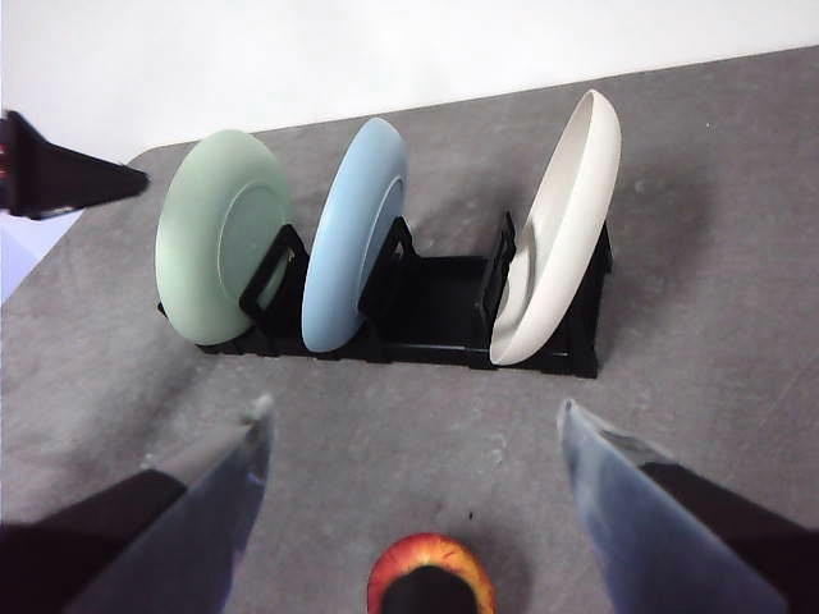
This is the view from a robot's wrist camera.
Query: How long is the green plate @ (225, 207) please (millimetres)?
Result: 185 mm end to end.
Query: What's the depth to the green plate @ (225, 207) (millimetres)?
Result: 489 mm from the camera.
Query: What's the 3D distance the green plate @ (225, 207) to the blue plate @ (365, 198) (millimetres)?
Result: approx 155 mm
